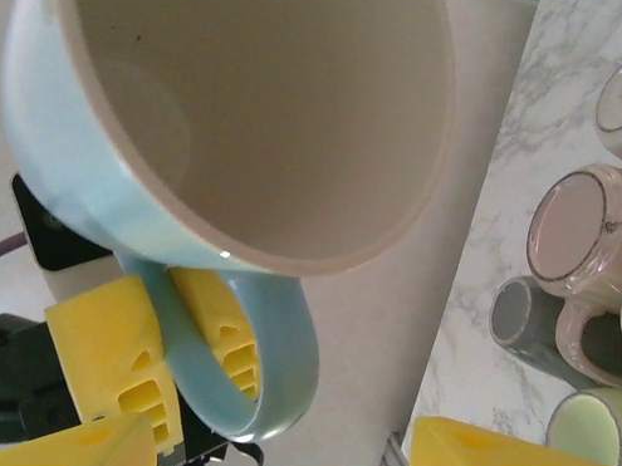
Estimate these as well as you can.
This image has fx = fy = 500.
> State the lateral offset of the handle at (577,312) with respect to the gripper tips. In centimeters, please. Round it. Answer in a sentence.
I need to move sideways to line up with the handle at (577,312), and the move is 18 cm to the right.
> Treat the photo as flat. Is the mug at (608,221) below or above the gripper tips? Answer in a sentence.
The mug at (608,221) appears above the gripper tips in the photo.
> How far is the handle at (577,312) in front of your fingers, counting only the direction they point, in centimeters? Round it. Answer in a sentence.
The handle at (577,312) lies ahead of the gripper tips, along the gripper axis, by 19 cm.
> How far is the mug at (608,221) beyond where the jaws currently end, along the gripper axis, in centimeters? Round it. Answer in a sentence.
Moving straight along its axis, the tool tip reaches the level of the mug at (608,221) after 19 cm.
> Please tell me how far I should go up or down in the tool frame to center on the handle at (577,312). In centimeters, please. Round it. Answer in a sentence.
The TCP, moving up or down in gripper coordinates to center on the handle at (577,312), needs to go 9 cm down.
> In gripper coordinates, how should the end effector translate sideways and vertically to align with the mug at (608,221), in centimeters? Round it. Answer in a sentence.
The sideways and vertical offset from the gripper's axis to the mug at (608,221) is 18 cm to the right and 3 cm down.
